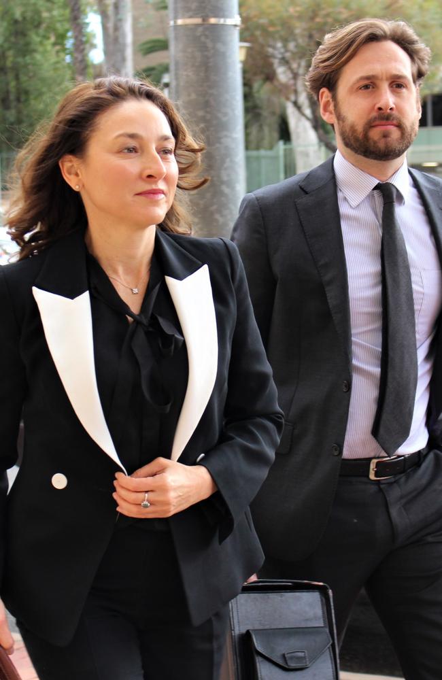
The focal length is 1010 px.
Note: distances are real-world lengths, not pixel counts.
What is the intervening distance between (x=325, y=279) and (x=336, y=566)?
2.74ft

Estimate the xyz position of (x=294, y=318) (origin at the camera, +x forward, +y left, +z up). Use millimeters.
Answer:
(2963, -217, 63)

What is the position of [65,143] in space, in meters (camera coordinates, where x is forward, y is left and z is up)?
(2.33, 0.36, 0.46)

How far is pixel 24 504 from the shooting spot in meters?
2.21

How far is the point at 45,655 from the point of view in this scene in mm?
2230

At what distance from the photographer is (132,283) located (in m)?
2.32

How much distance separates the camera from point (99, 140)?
2.26 m

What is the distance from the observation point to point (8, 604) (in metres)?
2.28

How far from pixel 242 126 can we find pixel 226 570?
2.69 m

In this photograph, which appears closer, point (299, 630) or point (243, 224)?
point (299, 630)

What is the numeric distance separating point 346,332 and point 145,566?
0.98 metres

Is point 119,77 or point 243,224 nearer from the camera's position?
point 119,77

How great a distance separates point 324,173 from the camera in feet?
10.2

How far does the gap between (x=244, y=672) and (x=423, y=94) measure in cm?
2647

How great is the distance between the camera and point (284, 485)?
9.86 feet

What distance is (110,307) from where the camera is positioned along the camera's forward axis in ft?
7.36

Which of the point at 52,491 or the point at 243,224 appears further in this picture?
the point at 243,224

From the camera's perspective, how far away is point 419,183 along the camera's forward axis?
3092mm

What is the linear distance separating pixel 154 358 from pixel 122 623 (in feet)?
1.94

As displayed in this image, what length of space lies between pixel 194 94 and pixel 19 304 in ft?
7.79

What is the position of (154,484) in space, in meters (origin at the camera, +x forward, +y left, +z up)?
(2.10, 0.14, -0.30)
